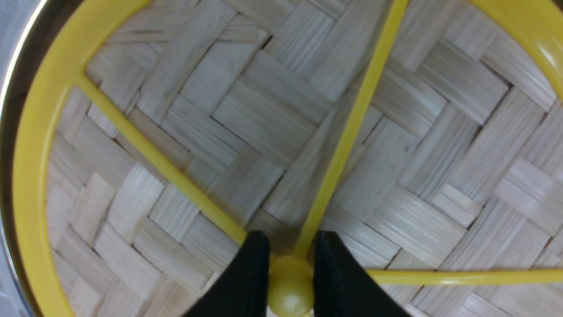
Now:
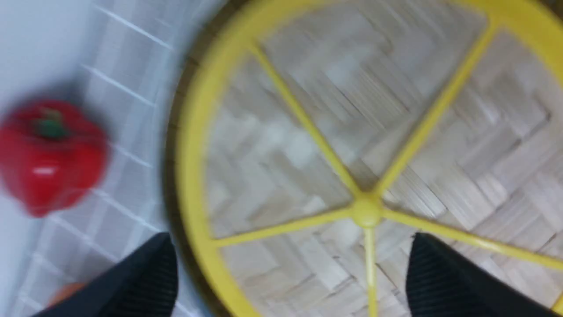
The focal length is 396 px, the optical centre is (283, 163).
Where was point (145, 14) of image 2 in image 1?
out of view
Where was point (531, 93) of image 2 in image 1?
[480, 60]
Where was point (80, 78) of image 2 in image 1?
out of view
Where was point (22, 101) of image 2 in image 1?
out of view
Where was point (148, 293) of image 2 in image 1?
on the gripper
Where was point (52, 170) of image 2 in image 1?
out of view
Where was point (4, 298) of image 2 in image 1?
out of view
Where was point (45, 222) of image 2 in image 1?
out of view
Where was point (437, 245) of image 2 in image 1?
on the gripper
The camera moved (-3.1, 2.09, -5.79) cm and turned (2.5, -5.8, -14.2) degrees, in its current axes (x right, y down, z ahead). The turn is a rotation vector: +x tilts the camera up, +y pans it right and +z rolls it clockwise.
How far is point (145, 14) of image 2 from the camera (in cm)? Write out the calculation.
Match in image 1: out of view, so can't triangulate
Estimated depth ≈ 29.0 cm
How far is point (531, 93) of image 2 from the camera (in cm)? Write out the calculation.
Match in image 1: (480, 60)
Lens distortion: small
With the camera's turn undone = (480, 60) rotated by (-2.5, 5.8, 14.2) degrees = (549, 131)
Parallax in y = 131 − 93 = 38 px
Pixels from centre = 131 − 163 = -32 px
Depth = (focal length × move down − pixels from centre × move ahead) / parallax = (396 × 2.09 − (-32) × (-5.79)) / 38 = (827.64 − 185.28) / 38 = 642.36 / 38 = 16.9 cm
